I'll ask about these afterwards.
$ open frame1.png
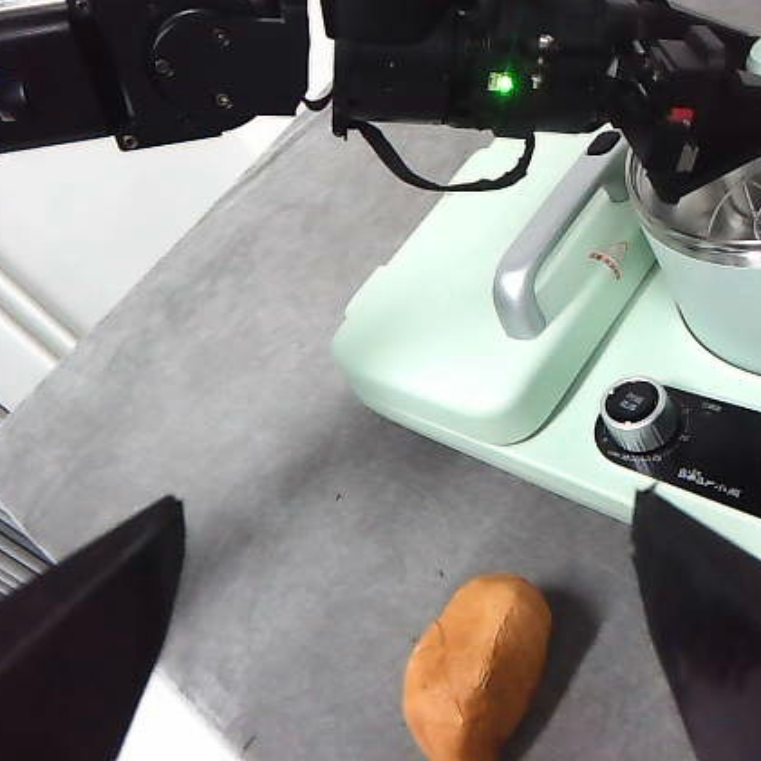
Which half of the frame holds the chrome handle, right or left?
right
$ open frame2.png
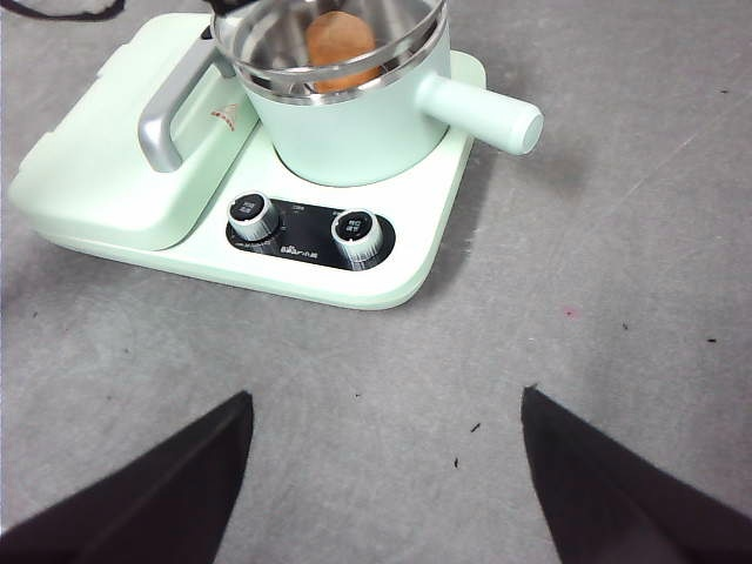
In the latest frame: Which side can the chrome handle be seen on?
left
